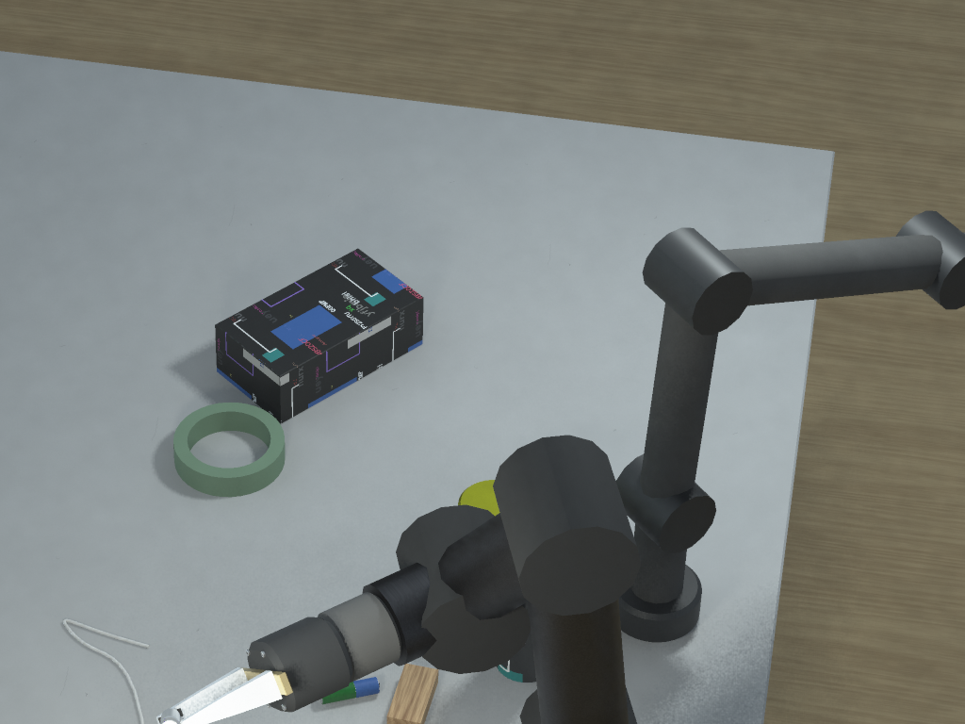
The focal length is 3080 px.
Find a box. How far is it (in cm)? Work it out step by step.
Pixel: (318, 335)
Opposite edges: (232, 383), (406, 285)
Size in the image = sqrt((406 - 232)**2 + (383 - 285)**2) = 200 px
True size ~ 19.0 cm
Depth = focal length * true size / size in the image = 3080 * 19.0 / 200 = 292.6 cm
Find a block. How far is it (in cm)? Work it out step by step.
Pixel: (413, 695)
Opposite edges: (396, 691), (431, 702)
Size in the image = sqrt((431 - 396)**2 + (702 - 691)**2) = 37 px
True size ~ 3.1 cm
Depth = focal length * true size / size in the image = 3080 * 3.1 / 37 = 258.1 cm
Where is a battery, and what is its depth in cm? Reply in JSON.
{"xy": [354, 690], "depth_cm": 259.6}
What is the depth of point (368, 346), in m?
2.890
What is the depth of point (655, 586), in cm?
263.7
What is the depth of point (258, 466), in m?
2.781
